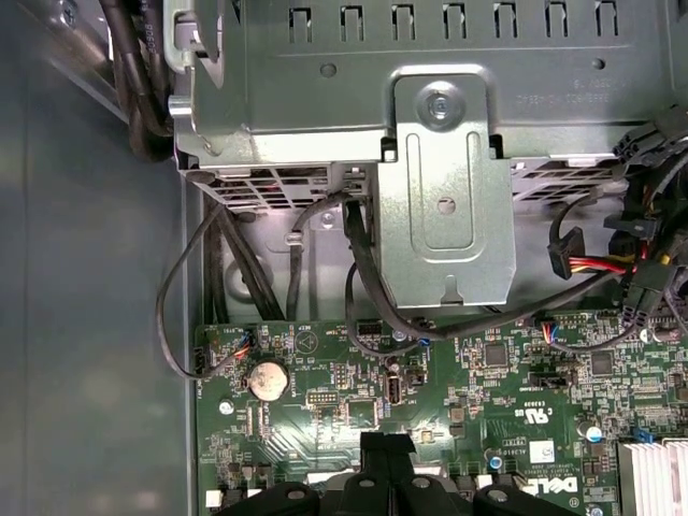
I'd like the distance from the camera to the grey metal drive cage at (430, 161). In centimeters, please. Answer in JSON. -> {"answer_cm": 15.2}
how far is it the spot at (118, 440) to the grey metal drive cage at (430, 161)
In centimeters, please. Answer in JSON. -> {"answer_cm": 15.2}
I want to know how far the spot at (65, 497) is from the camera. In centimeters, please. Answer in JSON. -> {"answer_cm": 12.3}
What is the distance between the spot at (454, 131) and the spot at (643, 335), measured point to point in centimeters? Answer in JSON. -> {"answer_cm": 17.2}
